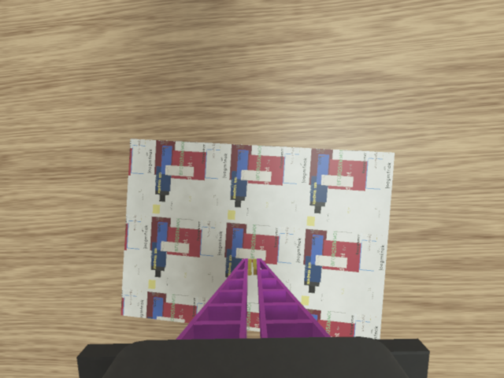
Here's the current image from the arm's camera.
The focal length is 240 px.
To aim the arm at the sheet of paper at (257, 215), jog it 6mm to the right and 4mm up.
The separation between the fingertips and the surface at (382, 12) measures 289mm.
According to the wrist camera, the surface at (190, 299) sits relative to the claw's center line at 95mm down.
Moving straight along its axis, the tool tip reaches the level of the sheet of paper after 109mm.
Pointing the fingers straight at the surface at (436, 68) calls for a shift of 194mm to the right and 162mm up.
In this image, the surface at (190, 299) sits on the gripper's left.
